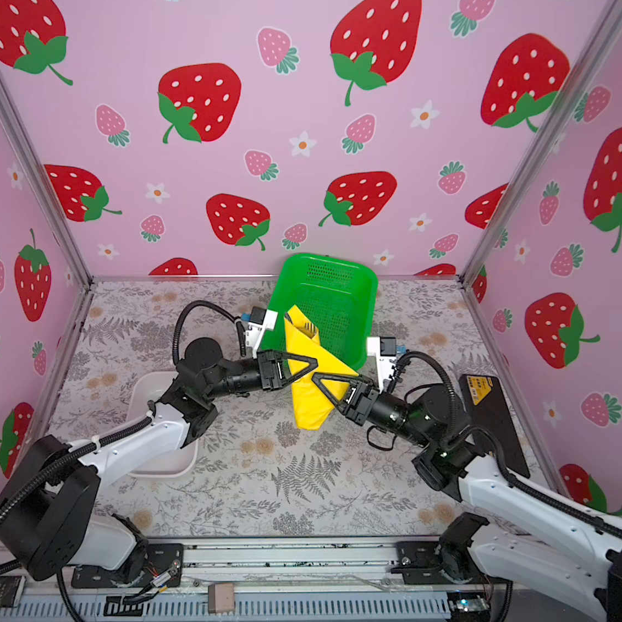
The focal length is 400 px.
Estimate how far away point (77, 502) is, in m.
0.427
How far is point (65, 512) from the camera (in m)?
0.426
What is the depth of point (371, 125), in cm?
93.0
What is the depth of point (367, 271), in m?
1.146
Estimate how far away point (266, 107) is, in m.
0.900
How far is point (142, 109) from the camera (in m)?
0.900
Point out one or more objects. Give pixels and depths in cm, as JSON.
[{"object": "small pink block", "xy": [220, 596], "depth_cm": 70.2}]
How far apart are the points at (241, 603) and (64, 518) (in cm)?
45.6
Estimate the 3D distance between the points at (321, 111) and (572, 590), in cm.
93.4
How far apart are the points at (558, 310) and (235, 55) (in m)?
0.890
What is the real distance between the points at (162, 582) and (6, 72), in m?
1.049
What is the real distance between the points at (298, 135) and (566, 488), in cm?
99.9
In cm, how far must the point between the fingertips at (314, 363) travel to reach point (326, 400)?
6.7
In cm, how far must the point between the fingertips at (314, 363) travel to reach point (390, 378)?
12.6
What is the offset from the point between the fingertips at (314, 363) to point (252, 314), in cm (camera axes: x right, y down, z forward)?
-10.9, -8.5, 0.6
